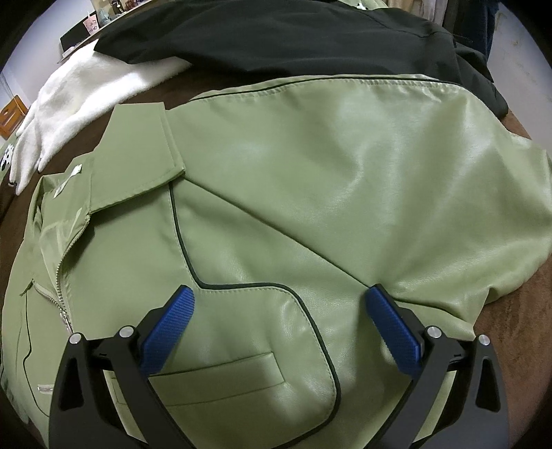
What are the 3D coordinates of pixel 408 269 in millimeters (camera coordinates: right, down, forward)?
(76, 24, 106)

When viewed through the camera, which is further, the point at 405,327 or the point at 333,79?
the point at 333,79

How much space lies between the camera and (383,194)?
0.398 ft

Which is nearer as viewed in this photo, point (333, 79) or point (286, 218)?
point (286, 218)

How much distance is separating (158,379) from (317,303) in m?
0.110

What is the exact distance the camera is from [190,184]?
133mm

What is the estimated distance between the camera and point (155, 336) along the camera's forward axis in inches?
2.68

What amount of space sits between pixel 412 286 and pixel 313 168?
95 millimetres

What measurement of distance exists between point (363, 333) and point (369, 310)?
0.015 m

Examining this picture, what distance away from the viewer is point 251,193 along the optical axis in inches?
4.91

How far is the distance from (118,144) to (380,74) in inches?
9.91

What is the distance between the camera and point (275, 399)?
89 mm

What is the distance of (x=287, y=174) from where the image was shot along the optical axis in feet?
0.423

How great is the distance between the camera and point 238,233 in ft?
0.404

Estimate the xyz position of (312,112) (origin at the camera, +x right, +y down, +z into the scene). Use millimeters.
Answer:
(26, -86, 140)

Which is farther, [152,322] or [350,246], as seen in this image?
[350,246]

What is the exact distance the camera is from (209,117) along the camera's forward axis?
0.156m

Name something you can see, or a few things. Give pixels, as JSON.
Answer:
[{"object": "white garment", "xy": [75, 104]}, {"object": "jacket", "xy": [310, 193]}]
